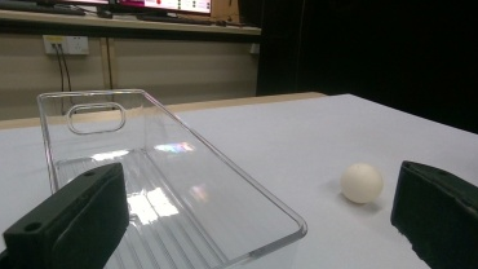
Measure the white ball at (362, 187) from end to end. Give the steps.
Actual size ≈ 3.9 cm
Opposite edges: (362, 163), (362, 203)
Size in pixels = 203 - 163 = 40 px
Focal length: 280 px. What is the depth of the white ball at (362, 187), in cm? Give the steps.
Distance = focal length * actual size / size in pixels = 280 * 3.9 / 40 = 27.3 cm
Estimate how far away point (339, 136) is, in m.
0.45
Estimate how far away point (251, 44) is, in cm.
182.9
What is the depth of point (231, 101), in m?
0.61
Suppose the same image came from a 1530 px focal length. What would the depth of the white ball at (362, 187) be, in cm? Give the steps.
Distance = focal length * actual size / size in pixels = 1530 * 3.9 / 40 = 149.2 cm
